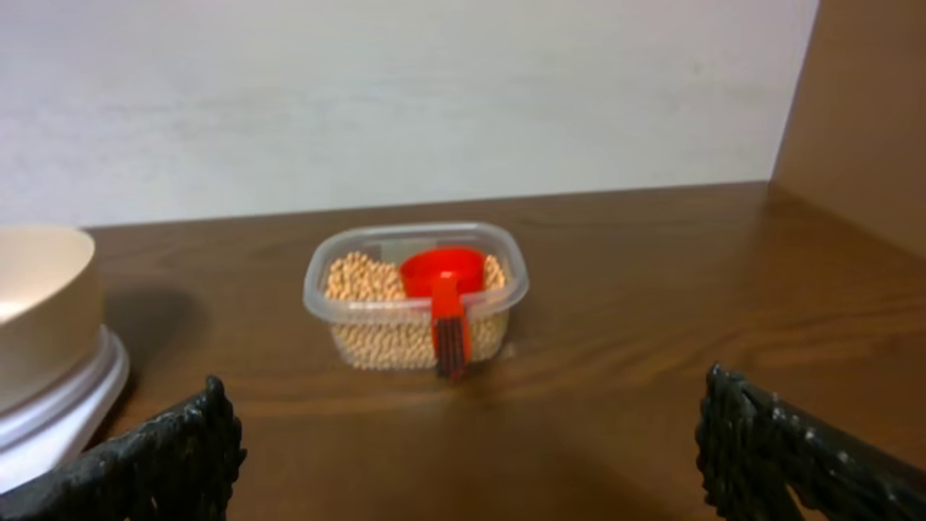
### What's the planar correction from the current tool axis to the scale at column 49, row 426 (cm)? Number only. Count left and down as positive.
(24.7, 13.7)

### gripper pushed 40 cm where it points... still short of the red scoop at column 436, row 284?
no

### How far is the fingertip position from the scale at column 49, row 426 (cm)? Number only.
31.5

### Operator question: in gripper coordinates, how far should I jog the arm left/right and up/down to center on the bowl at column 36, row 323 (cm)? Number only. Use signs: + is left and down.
(23.5, 6.9)

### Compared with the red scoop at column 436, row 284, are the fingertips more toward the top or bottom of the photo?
bottom

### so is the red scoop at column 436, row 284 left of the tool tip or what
yes

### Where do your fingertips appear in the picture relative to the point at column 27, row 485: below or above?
above

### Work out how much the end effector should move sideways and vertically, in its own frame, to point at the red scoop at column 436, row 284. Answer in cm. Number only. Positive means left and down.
(1.6, 7.5)

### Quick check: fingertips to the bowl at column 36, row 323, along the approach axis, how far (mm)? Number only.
146

